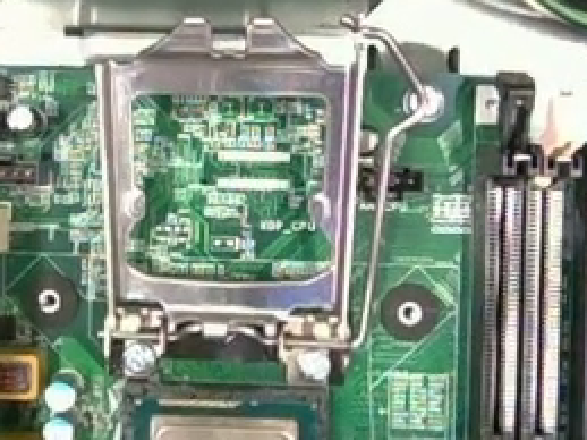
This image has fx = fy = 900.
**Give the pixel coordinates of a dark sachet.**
Not in view

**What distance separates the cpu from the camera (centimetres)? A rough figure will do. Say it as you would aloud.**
Nineteen centimetres

